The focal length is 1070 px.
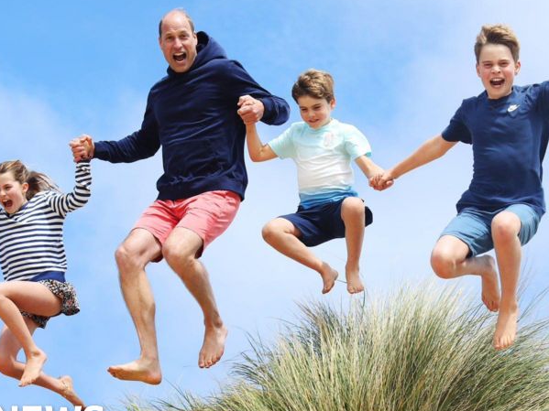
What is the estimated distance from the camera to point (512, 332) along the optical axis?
21.4ft

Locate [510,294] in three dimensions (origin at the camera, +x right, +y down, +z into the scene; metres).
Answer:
(1.45, 0.55, 6.51)

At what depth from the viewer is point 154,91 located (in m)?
7.67

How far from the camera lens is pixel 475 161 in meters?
6.76

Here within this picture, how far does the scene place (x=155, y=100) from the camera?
7.64 meters

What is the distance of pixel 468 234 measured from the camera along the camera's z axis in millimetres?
6507

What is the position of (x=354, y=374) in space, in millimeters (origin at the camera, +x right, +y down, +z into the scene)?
(486, 1034, 6490)

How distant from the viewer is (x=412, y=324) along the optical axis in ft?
22.5

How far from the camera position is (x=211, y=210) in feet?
23.4

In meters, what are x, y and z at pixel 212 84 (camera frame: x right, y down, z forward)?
(-0.43, -0.84, 7.42)

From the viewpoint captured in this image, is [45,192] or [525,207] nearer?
[525,207]

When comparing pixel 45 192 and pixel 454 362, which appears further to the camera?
pixel 45 192

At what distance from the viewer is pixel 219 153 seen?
7.30 m

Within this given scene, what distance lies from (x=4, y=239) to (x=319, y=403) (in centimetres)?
274

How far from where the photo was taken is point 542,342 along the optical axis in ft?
23.4

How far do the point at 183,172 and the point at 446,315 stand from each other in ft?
6.65

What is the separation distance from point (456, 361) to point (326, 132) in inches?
76.0

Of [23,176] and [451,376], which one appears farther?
[23,176]

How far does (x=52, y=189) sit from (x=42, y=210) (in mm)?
346

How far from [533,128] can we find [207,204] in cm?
219

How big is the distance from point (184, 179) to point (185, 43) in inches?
37.9
